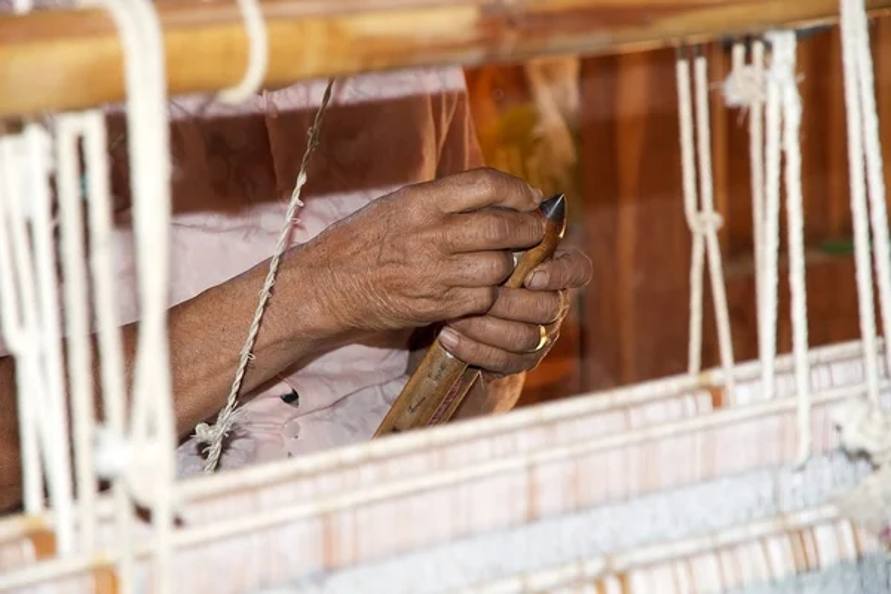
Quick one: depth of the hanging string at (76, 321)? Tell me briefly. Answer: The camera is 102.6 centimeters from the hanging string at (76, 321).
Less than 80 centimeters between the lens and the white thread at (793, 219)? Write 1 for yes and 0 for no. Answer: 0
Which one's further back, the white rope at (107, 325) or the spot at (434, 260)? Tell me briefly. Answer: The farther one is the spot at (434, 260).
